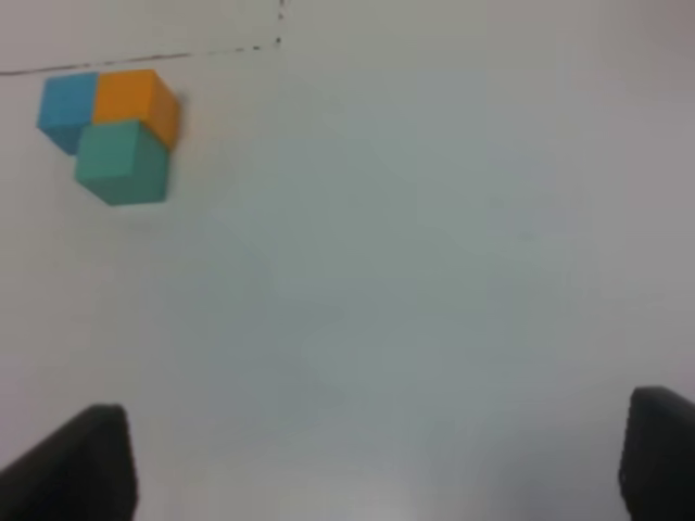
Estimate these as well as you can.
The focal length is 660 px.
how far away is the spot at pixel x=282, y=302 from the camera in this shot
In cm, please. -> 39.6
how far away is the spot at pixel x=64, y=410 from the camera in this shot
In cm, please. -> 39.2
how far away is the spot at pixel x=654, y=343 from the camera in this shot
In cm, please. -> 35.3
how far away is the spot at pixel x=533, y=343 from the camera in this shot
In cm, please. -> 36.3
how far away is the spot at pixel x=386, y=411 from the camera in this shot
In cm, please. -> 36.1
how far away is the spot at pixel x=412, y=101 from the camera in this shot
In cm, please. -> 43.6
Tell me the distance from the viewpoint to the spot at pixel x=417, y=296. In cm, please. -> 38.4
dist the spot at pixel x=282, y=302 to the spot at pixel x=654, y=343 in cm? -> 20.7
